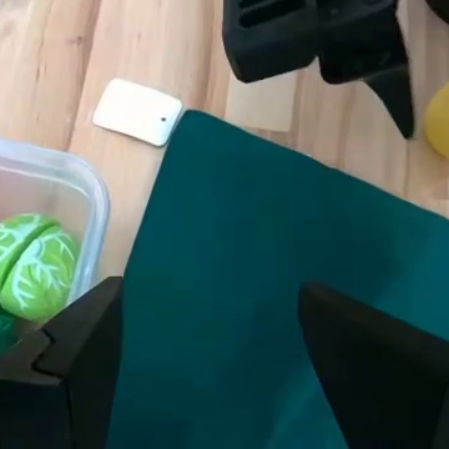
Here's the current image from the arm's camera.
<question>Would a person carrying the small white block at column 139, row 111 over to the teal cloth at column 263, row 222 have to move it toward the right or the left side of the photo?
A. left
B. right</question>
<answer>B</answer>
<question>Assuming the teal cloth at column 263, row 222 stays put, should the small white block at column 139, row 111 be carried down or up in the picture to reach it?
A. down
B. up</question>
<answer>A</answer>
